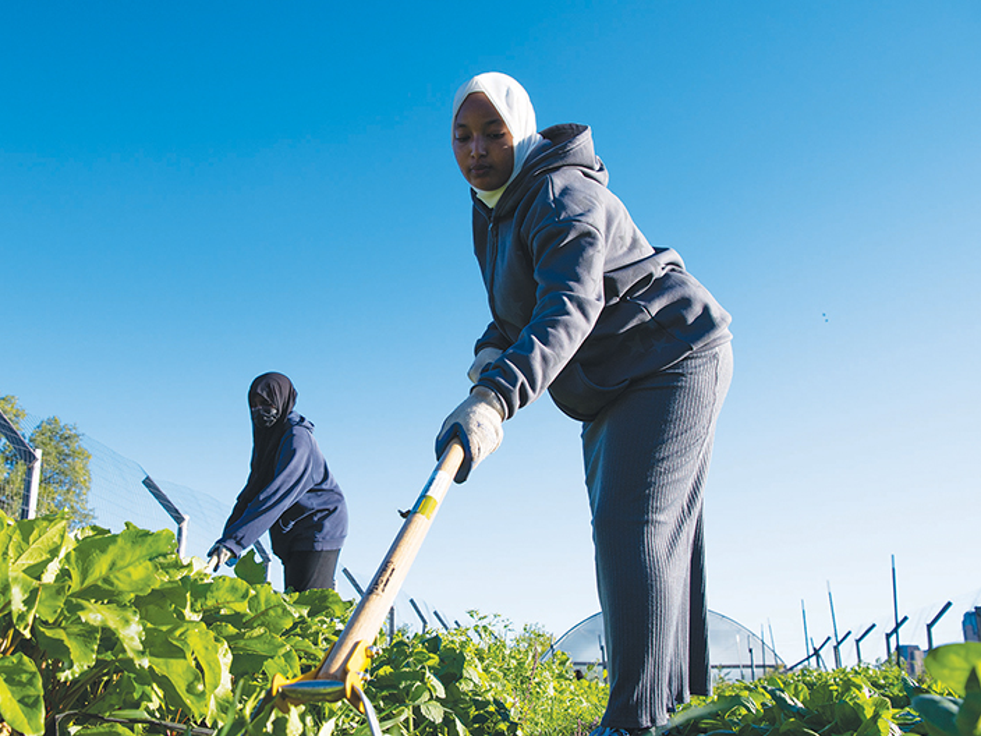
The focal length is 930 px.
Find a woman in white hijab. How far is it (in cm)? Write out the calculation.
Location: (602, 379)
Opposite edges: (519, 84), (680, 703)
Span in the image = √((680 − 519)² + (703 − 84)²) = 640 px
Physical span ≈ 161.7 cm
Distance = focal length × physical span / span in the image = 930 × 161.7 / 640 = 235.0 cm
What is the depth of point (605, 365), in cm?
238.8
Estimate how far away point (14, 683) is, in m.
1.334
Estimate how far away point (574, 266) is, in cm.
221.3
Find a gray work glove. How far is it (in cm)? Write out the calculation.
Location: (473, 430)
Opposite edges: (453, 481), (489, 391)
Span in the image = √((489 − 453)² + (481 − 391)²) = 97 px
Physical span ≈ 19.2 cm
Distance = focal length × physical span / span in the image = 930 × 19.2 / 97 = 184.1 cm
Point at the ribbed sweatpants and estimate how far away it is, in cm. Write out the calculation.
Location: (655, 535)
Opposite edges: (644, 725), (666, 368)
Span in the image = √((666 − 644)² + (725 − 368)²) = 358 px
Physical span ≈ 88.3 cm
Distance = focal length × physical span / span in the image = 930 × 88.3 / 358 = 229.4 cm
